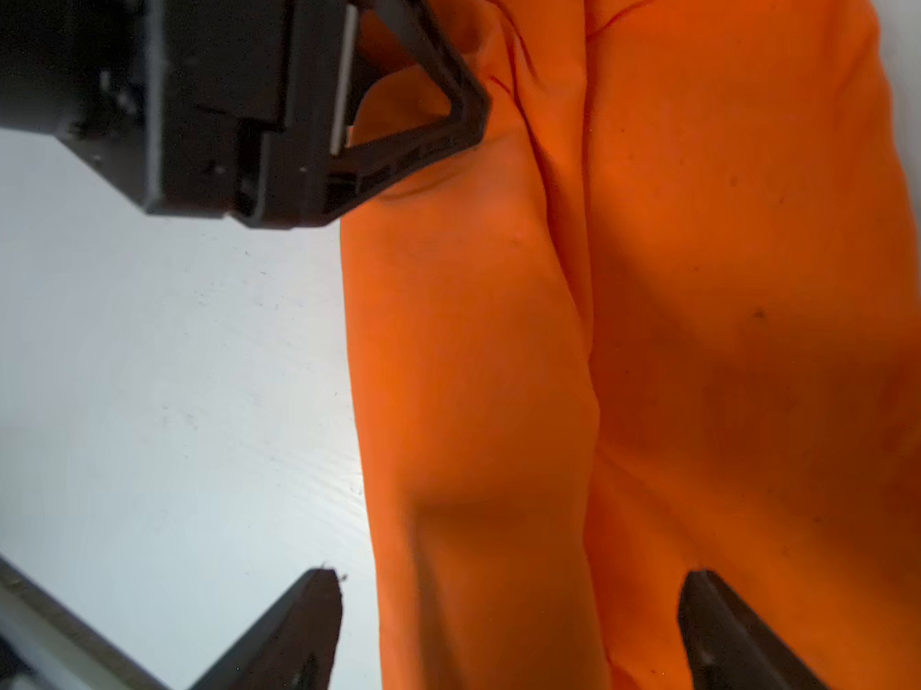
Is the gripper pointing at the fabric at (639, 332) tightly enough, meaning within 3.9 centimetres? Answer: nope
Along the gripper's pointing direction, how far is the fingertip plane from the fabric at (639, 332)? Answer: Close to 9.2 centimetres.
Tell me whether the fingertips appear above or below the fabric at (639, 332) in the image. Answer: In the image, the fingertips are below the fabric at (639, 332).
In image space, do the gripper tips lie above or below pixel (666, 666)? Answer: In the image, the gripper tips are above pixel (666, 666).
